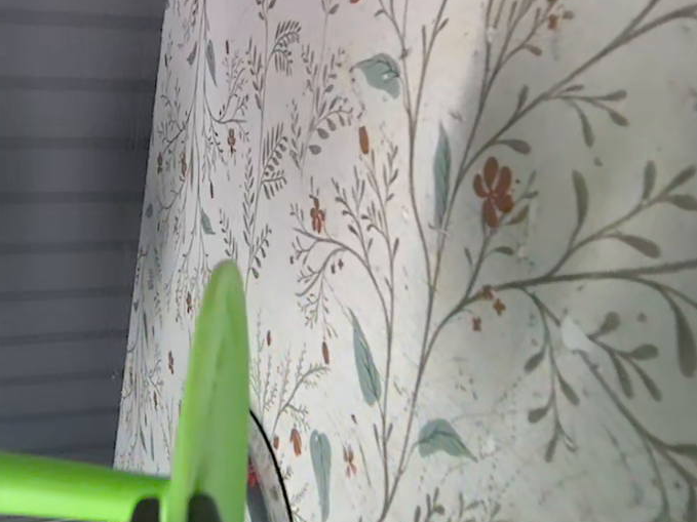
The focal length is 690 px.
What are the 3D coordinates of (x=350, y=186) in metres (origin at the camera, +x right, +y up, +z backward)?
(-0.001, 0.027, -0.265)

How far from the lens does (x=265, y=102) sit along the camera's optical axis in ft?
1.099

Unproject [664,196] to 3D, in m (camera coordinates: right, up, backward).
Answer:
(0.059, 0.013, -0.154)

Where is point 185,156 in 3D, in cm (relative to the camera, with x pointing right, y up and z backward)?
(-11.5, 6.8, -47.2)

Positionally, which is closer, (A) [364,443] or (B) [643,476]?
(B) [643,476]

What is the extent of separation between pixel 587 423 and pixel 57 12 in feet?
1.639

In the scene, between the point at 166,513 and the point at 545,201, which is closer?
the point at 166,513

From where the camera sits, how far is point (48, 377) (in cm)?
74.7

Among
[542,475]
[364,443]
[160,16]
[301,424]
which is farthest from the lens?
[160,16]

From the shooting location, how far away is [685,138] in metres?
0.149

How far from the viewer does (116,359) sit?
0.772m

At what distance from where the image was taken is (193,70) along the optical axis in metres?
0.444

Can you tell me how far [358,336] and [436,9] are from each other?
11.3 cm

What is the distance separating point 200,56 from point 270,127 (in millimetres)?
132

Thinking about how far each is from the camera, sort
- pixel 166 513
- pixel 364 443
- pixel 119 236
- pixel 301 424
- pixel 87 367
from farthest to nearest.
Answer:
1. pixel 87 367
2. pixel 119 236
3. pixel 301 424
4. pixel 364 443
5. pixel 166 513

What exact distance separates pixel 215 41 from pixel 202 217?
0.106 meters

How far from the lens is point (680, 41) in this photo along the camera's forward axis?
5.81 inches

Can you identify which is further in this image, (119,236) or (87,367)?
(87,367)

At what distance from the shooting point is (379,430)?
0.848ft

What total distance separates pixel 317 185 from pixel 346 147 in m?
0.029

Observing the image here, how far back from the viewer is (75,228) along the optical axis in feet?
2.127

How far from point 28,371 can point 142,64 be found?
0.362 metres

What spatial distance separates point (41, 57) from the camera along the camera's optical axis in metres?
0.534
